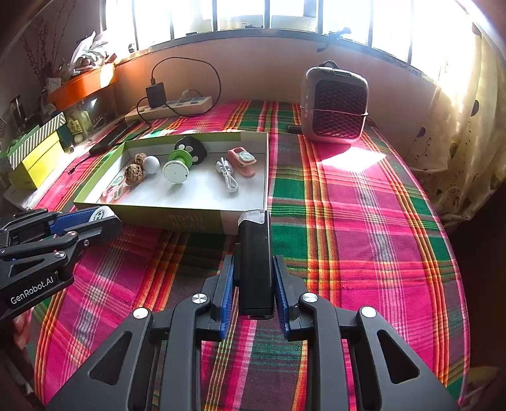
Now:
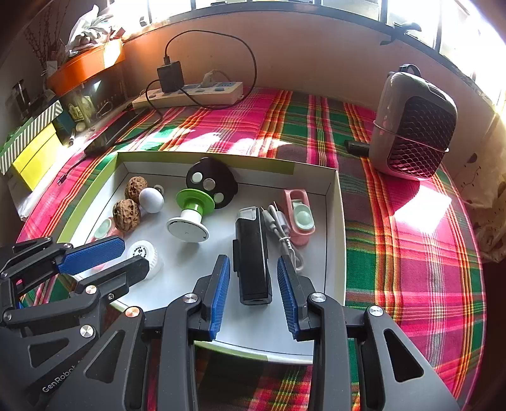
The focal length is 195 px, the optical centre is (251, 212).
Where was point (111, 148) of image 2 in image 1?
[113, 147]
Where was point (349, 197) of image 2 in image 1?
[284, 153]
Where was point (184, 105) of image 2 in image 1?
[168, 116]
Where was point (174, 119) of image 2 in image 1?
[161, 125]
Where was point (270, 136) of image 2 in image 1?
[230, 128]
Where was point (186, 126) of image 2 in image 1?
[171, 128]
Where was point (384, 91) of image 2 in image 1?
[303, 82]
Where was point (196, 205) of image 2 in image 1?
[181, 160]
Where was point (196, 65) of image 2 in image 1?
[176, 85]
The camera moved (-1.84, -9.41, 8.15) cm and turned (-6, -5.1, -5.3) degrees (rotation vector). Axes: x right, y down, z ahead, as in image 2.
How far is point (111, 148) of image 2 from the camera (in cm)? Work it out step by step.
Same point in image 1: (113, 147)
Lens distortion: too large to triangulate
Depth by eye ≈ 26.3 cm
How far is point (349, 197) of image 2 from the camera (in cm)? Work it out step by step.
Same point in image 1: (284, 153)
Lens distortion: too large to triangulate
Depth by eye ≈ 18.3 cm
